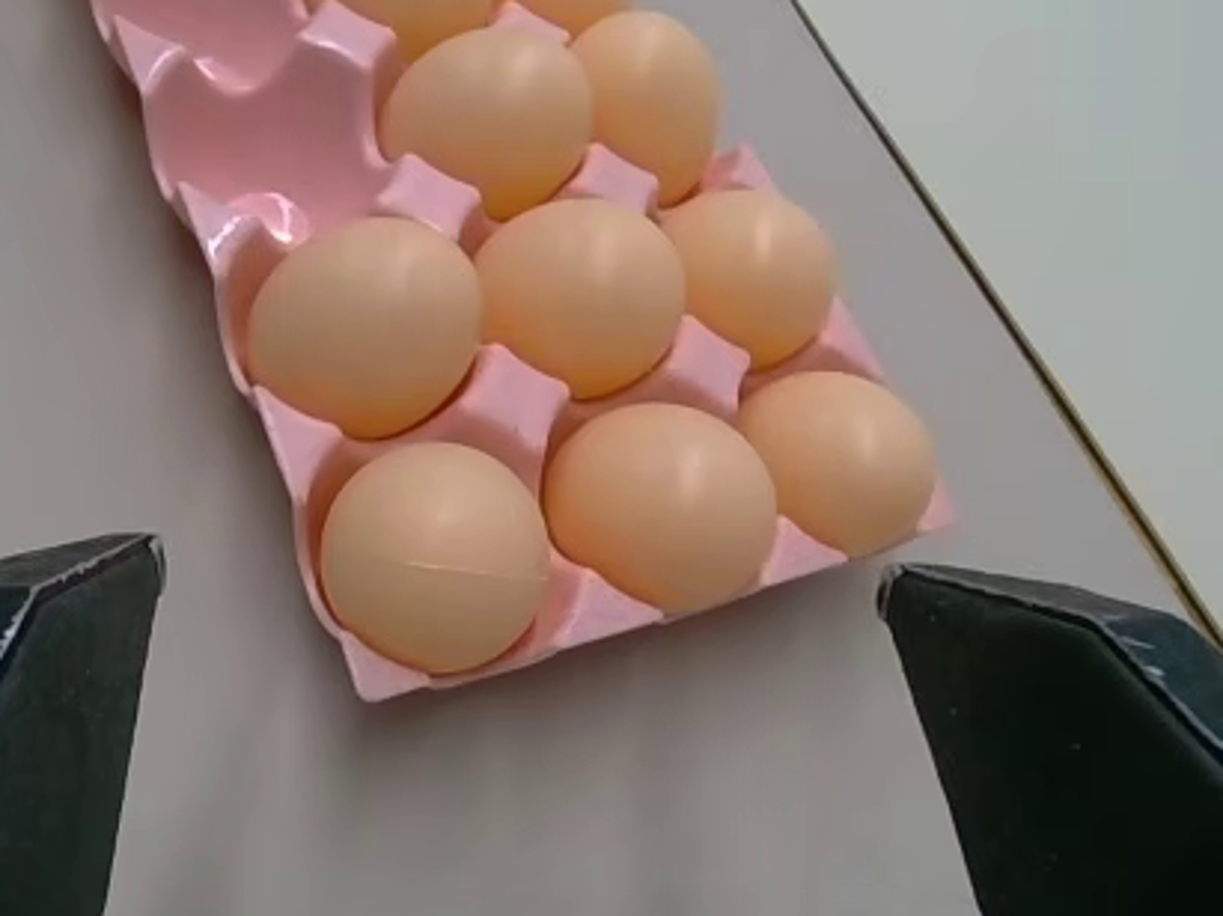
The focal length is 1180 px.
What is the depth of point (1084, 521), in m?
0.285
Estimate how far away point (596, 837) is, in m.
0.204
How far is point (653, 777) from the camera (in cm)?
21.4
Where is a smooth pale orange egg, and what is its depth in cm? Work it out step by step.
Location: (849, 453)
Edges: (806, 373), (889, 544)
Size in the image = √((889 - 806)² + (544 - 373)²) = 190 px
True size ≈ 3.8 cm
Distance from the camera = focal length × true size / size in the image = 1180 × 3.8 / 190 = 23.6 cm
